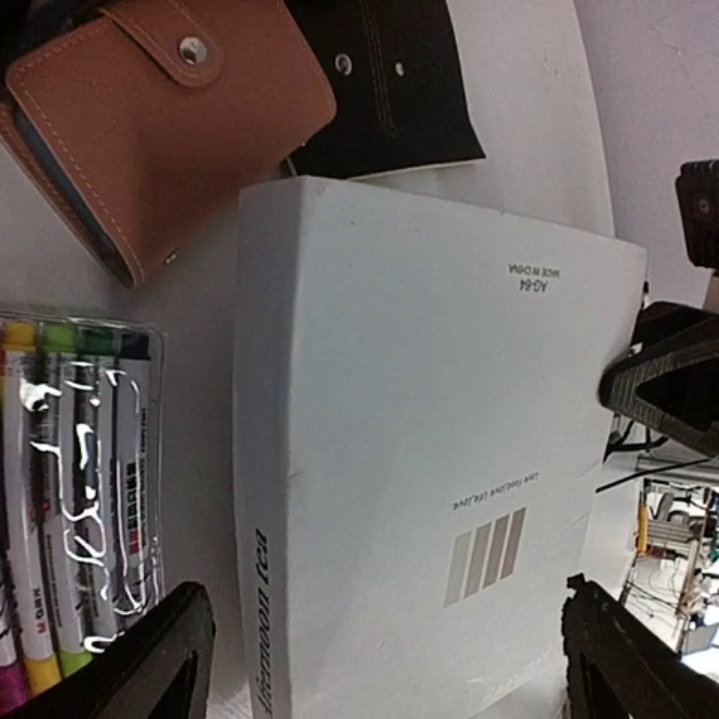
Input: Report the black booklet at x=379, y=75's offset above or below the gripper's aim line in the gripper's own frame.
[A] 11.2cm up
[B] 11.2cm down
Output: A
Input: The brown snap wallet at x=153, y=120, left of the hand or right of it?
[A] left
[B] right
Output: A
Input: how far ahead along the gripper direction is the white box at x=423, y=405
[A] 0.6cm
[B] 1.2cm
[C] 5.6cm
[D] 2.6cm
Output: C
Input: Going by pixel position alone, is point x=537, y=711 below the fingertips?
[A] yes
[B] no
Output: A
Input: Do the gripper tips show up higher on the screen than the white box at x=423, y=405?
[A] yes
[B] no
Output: B
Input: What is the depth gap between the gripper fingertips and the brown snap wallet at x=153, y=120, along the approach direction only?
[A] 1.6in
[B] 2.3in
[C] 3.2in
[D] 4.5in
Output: C
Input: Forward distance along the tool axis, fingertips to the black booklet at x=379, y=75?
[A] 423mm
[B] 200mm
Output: B
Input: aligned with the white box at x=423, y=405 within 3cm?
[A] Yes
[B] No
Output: A
